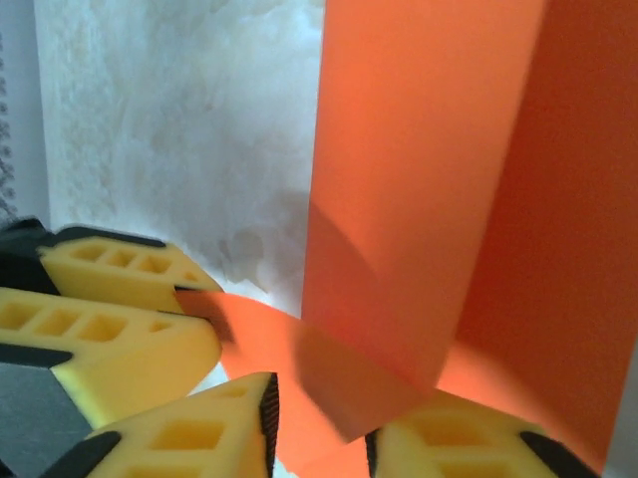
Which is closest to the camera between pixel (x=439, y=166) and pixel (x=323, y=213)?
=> pixel (x=439, y=166)
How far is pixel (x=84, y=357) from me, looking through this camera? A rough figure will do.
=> about 9 cm
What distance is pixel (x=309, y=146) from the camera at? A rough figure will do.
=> about 14 cm
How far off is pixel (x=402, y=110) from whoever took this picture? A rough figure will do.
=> about 11 cm
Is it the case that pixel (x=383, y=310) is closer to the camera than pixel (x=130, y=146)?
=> yes
